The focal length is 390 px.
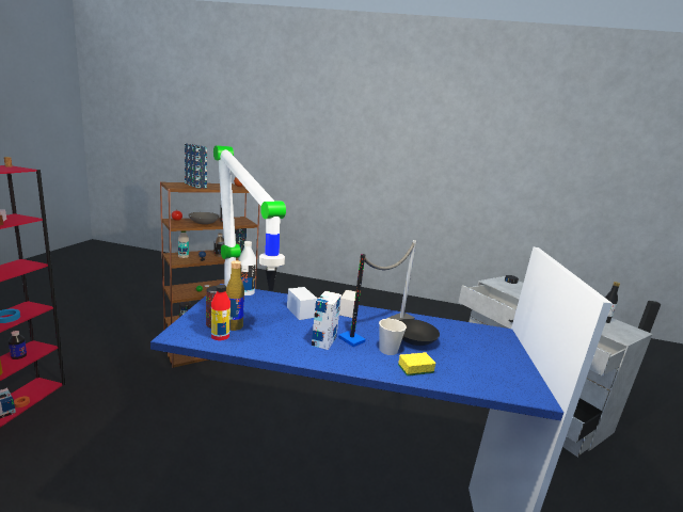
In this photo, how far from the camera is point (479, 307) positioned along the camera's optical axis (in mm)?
2438

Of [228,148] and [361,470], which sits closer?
[228,148]

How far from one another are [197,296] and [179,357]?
0.449 m

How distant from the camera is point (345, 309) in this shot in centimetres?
149.1

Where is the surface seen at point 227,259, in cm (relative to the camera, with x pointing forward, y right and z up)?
(147.4, -42.6, -1.4)

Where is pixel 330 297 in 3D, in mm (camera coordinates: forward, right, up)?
(1260, -36, -132)

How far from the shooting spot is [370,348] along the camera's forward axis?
129.7 cm

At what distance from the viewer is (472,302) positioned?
2.481 m

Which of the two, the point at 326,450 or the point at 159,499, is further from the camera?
the point at 326,450

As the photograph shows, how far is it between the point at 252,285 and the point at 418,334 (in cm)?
67.9

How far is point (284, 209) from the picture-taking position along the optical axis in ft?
3.878

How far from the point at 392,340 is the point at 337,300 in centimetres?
21.4

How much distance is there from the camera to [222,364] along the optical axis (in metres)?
2.520

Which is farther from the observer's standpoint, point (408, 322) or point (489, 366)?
point (408, 322)

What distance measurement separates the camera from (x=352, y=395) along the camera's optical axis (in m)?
2.368

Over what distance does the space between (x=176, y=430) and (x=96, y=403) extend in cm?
49.0

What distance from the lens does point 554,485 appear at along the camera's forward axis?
1883mm
